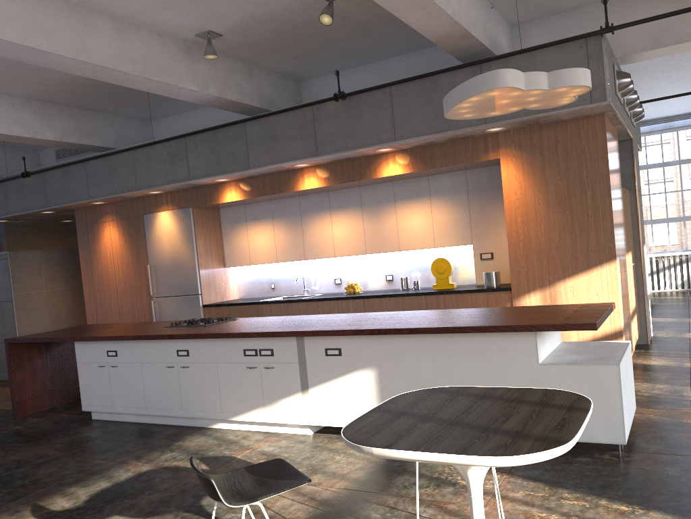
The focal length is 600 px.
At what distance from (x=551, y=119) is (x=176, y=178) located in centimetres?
483

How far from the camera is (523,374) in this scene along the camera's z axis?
4336mm

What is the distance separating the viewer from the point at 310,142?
6.94m

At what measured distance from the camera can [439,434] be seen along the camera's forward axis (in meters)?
2.00

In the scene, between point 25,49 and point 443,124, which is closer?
point 25,49

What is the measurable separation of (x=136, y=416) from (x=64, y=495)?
1984 mm

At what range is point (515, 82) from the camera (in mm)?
4317

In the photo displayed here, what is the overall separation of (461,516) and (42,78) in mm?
6748

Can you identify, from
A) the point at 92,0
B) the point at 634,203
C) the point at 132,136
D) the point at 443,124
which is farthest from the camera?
the point at 132,136

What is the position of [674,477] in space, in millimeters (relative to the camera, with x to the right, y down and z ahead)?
(1886, 1270, 3711)

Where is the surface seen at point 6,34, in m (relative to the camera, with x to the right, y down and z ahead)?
(-2.82, -1.84, 4.62)

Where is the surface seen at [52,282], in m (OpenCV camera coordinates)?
(-5.58, 0.17, 10.47)

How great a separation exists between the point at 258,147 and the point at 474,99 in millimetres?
3494

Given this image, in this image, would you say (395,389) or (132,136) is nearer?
(395,389)

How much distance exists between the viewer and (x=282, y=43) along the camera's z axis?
665cm

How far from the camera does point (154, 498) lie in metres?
4.19

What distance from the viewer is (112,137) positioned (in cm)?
887

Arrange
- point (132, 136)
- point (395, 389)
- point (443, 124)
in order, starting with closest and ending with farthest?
point (395, 389) → point (443, 124) → point (132, 136)

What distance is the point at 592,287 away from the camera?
6067mm

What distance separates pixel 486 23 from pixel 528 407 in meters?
4.80

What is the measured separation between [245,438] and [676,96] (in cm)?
736

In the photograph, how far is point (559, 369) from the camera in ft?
13.8

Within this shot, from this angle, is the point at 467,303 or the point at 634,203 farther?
the point at 634,203
